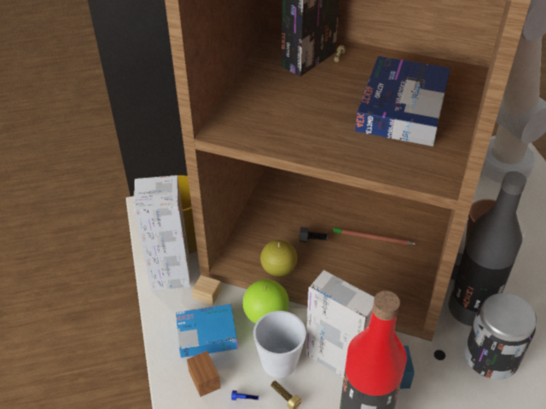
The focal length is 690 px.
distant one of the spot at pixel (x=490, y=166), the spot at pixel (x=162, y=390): the spot at pixel (x=490, y=166)
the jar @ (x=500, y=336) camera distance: 98.6 centimeters
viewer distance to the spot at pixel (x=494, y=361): 102.5 centimeters
